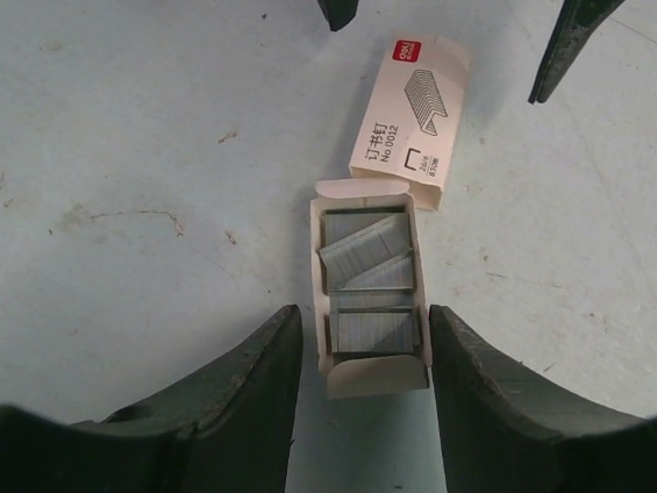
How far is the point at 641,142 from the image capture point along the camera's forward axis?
170 millimetres

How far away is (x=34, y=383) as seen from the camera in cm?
15.5

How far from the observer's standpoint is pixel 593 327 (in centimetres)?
15.1

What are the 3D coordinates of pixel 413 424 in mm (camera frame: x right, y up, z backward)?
(25, -53, -145)

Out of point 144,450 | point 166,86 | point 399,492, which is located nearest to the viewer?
point 144,450

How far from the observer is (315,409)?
0.486ft

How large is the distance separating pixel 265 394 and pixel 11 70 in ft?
0.56

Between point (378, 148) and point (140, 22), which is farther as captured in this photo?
point (140, 22)

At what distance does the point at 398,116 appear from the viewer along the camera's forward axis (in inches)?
6.13

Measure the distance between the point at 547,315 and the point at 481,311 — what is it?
2.1cm

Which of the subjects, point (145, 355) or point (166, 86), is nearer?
point (145, 355)

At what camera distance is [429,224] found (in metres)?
0.17

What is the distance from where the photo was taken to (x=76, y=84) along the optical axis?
189mm

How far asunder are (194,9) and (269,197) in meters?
0.09

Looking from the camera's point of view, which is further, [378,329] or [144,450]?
[378,329]

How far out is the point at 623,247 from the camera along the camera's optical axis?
158mm

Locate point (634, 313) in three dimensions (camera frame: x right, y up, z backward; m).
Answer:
(0.098, -0.021, -0.151)

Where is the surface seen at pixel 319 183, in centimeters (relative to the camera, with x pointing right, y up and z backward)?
(-0.2, 2.0, -15.7)

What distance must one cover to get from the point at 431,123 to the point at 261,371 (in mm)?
98

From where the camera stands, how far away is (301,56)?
0.19 metres

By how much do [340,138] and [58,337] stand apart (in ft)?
0.36

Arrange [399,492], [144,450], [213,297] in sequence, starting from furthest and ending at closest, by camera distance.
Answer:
1. [213,297]
2. [399,492]
3. [144,450]

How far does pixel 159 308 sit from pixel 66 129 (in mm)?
75
